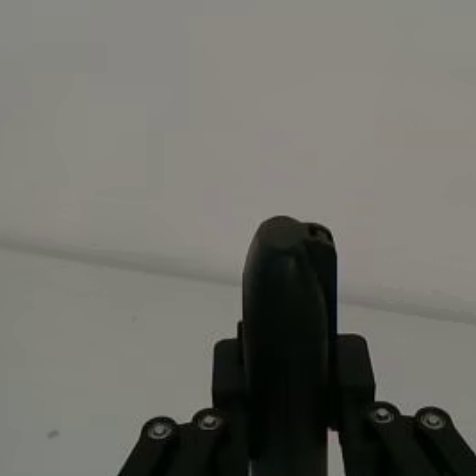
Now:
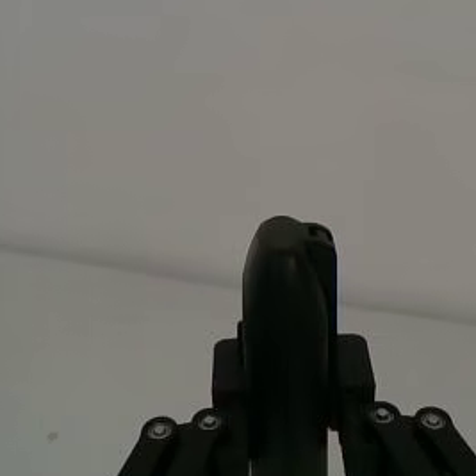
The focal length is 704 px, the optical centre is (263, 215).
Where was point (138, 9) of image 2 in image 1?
[136, 12]
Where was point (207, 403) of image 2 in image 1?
[207, 403]
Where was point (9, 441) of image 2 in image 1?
[14, 445]
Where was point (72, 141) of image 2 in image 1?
[73, 144]
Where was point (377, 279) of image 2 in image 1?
[379, 277]
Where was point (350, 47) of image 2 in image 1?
[348, 46]
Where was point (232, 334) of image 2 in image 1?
[232, 334]
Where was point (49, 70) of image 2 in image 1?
[49, 74]
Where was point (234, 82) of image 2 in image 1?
[233, 84]
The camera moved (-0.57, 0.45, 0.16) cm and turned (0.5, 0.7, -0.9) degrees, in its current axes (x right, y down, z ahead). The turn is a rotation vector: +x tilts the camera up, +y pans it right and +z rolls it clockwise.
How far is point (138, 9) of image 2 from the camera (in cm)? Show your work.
In image 1: (136, 12)
Lens distortion: small
Corrected for the turn = (136, 12) rotated by (-0.5, -0.7, 0.9) degrees = (131, 16)
Disparity in x = 131 - 138 = -7 px, too small to triangulate
Depth by eye ≈ 48.4 cm
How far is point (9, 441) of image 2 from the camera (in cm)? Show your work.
In image 1: (14, 445)
Lens distortion: small
Corrected for the turn = (14, 445) rotated by (-0.5, -0.7, 0.9) degrees = (0, 449)
Disparity in x = 0 - 9 = -9 px, too small to triangulate
Depth by eye ≈ 35.4 cm
